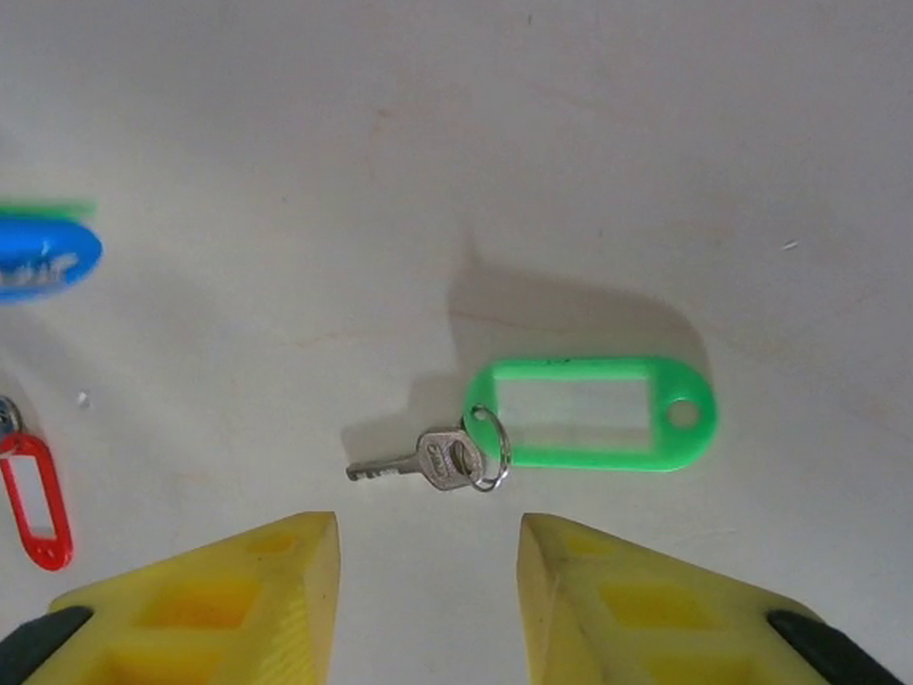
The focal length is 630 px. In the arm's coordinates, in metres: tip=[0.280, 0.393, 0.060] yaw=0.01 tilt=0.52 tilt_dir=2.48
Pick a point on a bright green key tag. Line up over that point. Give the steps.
Bright green key tag: pixel (638, 413)
Spot straight below the gripper: (509, 452)
Error right in the picture ≈ 0.025 m
Error up in the picture ≈ 0.011 m
Picture right, in the arm's axes = (cos(yaw), sin(yaw)) = (cos(0.01), sin(0.01)) = (1.000, 0.010)
Picture up, in the arm's axes = (-sin(yaw), cos(yaw)) = (-0.010, 1.000)
Move = error right · picture right + error up · picture up = 0.025 · (1.000, 0.010) + 0.011 · (-0.010, 1.000) = (0.025, 0.011) m
Target = tip + move = (0.280, 0.393) + (0.025, 0.011) = (0.305, 0.404) m
Length of the move = √(0.025² + 0.011²) = 0.027 m
Lined up to begin with (within 0.02 m)? 0.027 ≥ 0.02, so no
